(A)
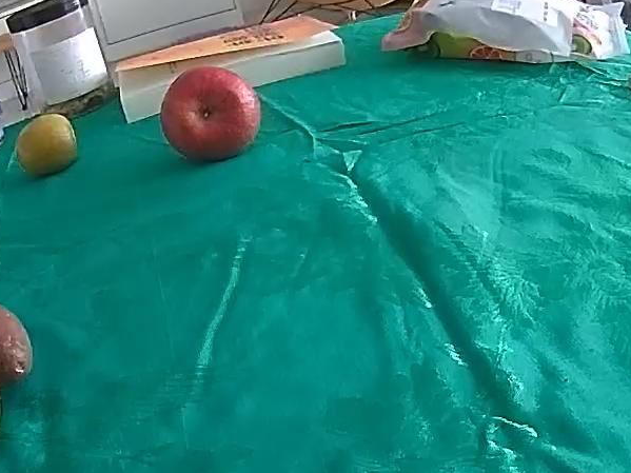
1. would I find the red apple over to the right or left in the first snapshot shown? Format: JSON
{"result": "left"}
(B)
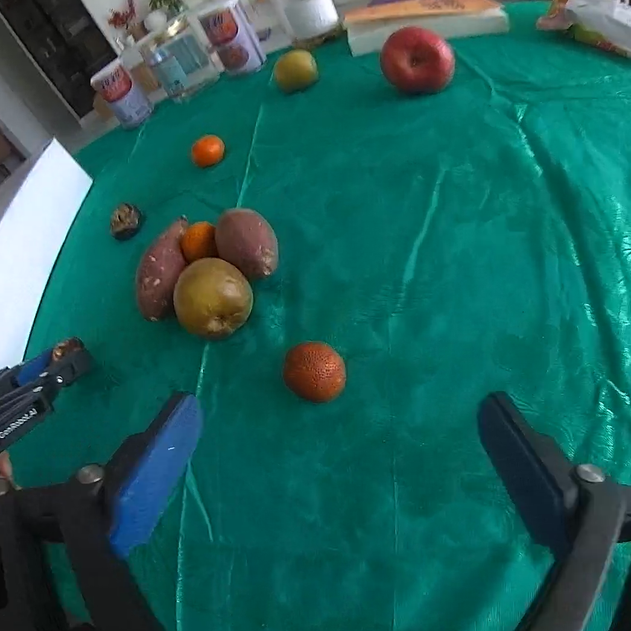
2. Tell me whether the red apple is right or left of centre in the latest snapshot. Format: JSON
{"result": "right"}
